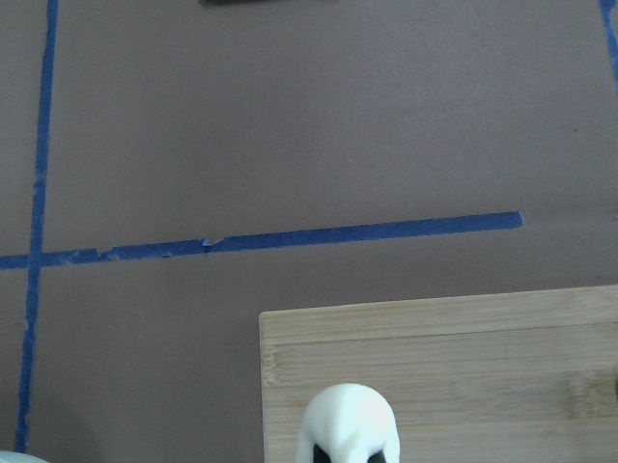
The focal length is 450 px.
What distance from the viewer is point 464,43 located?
0.298 m

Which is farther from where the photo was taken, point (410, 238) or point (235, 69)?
point (235, 69)

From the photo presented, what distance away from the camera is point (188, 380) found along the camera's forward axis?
28.1cm

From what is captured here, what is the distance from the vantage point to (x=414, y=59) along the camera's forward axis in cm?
30.1

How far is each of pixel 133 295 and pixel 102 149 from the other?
0.366 feet

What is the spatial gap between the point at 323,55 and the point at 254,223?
0.419 ft

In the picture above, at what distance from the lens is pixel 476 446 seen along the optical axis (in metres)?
0.232

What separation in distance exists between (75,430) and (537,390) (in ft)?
0.914

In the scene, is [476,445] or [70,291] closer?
[476,445]

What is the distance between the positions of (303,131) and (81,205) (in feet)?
0.548

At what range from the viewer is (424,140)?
289 millimetres

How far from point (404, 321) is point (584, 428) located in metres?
0.103

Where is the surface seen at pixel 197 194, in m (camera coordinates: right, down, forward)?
(-0.077, -0.024, 0.306)

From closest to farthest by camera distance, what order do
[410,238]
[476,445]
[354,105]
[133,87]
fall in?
[476,445]
[410,238]
[354,105]
[133,87]

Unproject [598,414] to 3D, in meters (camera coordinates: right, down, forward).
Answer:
(0.147, 0.094, 0.227)

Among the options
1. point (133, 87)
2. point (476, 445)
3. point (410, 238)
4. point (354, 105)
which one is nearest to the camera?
point (476, 445)

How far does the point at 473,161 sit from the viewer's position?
0.922ft

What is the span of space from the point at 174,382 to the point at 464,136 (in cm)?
24.2

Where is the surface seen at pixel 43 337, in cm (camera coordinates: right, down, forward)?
(-18.1, 7.3, 30.3)

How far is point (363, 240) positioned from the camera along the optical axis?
28.2 centimetres

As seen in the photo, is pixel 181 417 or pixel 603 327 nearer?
pixel 603 327

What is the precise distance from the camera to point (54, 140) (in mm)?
333

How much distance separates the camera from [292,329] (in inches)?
10.28
